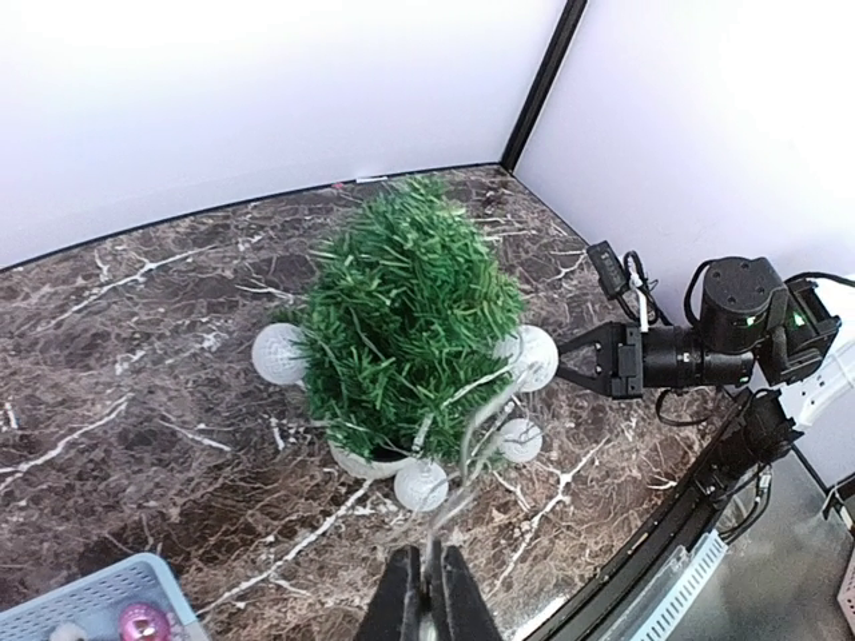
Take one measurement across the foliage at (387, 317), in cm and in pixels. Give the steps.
Physical size ≈ 13.2 cm
Opposite edges: (307, 302), (500, 338)
Size in pixels = sqrt((500 - 307)^2 + (338 - 302)^2) = 196 px
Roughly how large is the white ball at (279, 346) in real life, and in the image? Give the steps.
Physical size ≈ 4.8 cm
Opposite edges: (279, 323), (279, 383)
Size in pixels = 383 - 323 = 60 px
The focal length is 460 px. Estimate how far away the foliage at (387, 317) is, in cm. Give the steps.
Distance from the camera = focal length * physical size / size in pixels = 460 * 13.2 / 196 = 31.0 cm
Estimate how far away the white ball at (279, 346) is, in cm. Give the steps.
Distance from the camera = focal length * physical size / size in pixels = 460 * 4.8 / 60 = 36.8 cm
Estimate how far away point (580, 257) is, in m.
0.82
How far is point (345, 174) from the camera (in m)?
0.81
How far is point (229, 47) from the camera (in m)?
0.51
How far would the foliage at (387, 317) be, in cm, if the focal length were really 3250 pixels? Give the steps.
Distance from the camera = focal length * physical size / size in pixels = 3250 * 13.2 / 196 = 218.9 cm
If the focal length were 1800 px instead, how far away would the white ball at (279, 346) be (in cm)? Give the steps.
Distance from the camera = focal length * physical size / size in pixels = 1800 * 4.8 / 60 = 144.0 cm
